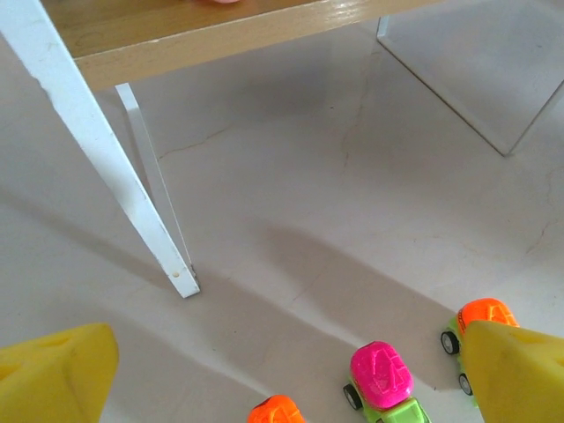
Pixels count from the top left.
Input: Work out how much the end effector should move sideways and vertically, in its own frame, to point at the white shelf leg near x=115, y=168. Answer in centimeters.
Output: 6.3 cm left and 3.1 cm up
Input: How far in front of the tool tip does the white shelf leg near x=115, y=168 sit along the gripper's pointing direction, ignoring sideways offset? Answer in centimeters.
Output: 5.1 cm
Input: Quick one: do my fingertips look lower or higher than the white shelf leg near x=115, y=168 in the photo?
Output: lower
